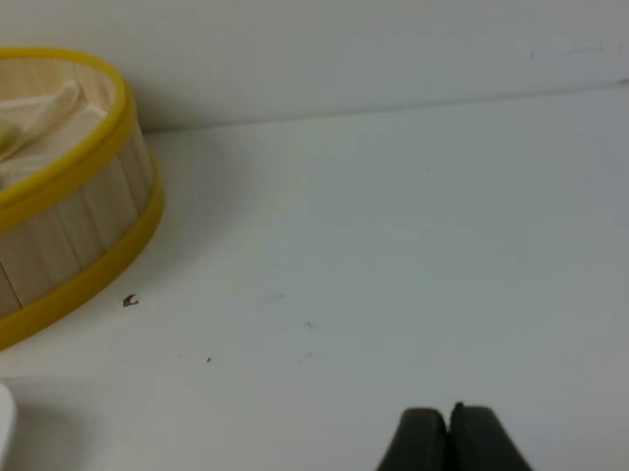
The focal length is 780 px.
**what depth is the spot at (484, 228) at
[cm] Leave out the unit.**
43.5

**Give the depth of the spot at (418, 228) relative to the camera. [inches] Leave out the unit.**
17.6

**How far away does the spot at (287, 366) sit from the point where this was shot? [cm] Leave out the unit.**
37.0

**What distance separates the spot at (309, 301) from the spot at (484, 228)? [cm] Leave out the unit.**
10.9

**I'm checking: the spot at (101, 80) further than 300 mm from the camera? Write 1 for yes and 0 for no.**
1

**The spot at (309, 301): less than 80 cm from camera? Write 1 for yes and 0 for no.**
1

